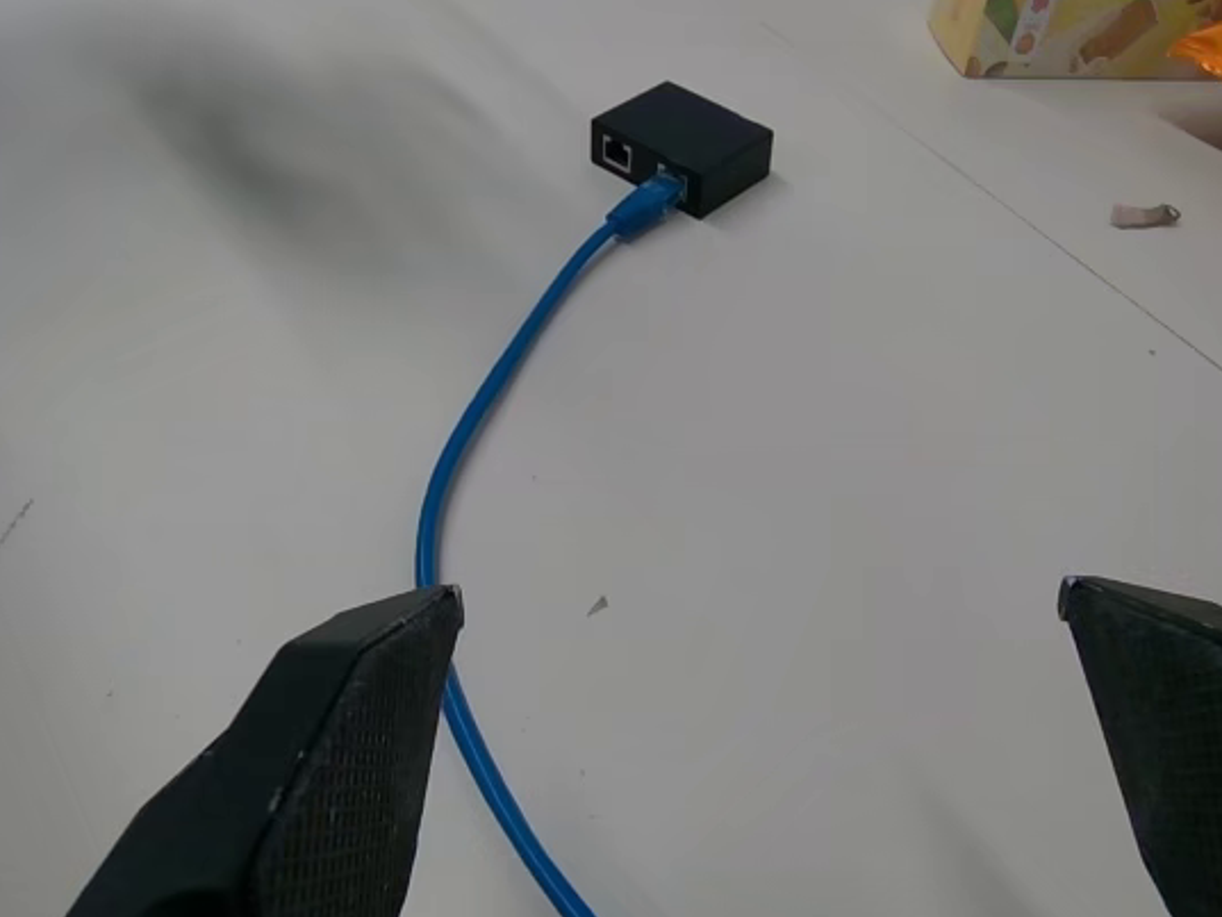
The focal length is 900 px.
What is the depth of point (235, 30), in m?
0.367
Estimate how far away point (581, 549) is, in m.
0.224
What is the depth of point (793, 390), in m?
0.263
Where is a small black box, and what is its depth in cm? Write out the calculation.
Location: (672, 130)
Edge pixels: (607, 113), (754, 183)
Apparent size = √((754 − 607)² + (183 − 113)²) = 163 px
True size ≈ 5.9 cm
Depth = focal length × true size ÷ apparent size = 900 × 5.9 ÷ 163 = 32.6 cm
